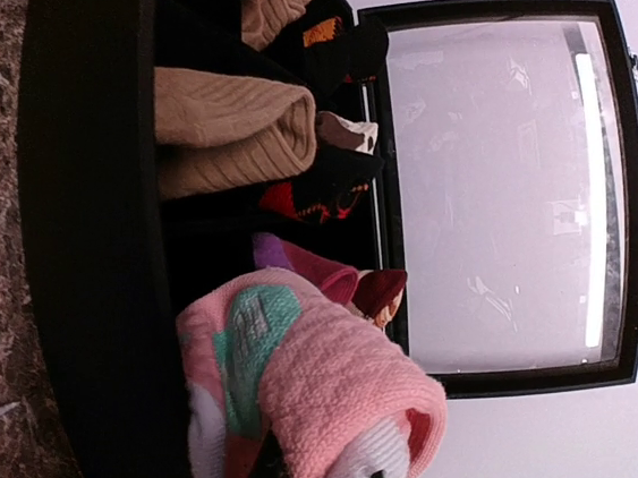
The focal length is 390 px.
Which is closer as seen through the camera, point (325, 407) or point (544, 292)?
point (325, 407)

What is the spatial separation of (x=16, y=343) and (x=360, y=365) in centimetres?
12.7

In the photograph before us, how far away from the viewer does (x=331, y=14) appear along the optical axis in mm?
262

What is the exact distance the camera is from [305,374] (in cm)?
8.0

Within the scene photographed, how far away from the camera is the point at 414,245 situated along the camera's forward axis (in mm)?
333

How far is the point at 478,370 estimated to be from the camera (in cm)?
32.4

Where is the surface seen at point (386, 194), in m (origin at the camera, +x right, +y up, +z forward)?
(0.057, 0.037, 0.320)

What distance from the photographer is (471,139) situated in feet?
1.024

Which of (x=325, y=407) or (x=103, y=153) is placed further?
(x=103, y=153)

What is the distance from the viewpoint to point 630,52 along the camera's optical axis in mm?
258

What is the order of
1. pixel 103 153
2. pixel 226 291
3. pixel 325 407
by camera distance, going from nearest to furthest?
pixel 325 407
pixel 103 153
pixel 226 291

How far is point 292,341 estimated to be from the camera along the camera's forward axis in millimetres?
90

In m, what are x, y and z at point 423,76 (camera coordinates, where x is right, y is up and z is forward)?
(0.093, 0.145, 0.319)

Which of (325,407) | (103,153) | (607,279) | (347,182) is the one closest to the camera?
(325,407)

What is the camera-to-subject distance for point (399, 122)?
328mm

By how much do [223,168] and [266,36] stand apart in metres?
0.126

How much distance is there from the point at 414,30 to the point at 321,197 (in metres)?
0.233

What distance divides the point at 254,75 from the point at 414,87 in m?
0.186

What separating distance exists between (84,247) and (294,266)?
0.385 ft

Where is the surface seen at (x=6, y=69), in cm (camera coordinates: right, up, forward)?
(-12.1, 6.5, 10.6)

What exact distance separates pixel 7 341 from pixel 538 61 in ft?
1.341

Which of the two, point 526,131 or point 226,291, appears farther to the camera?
point 526,131

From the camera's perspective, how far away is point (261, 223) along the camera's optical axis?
0.607 ft
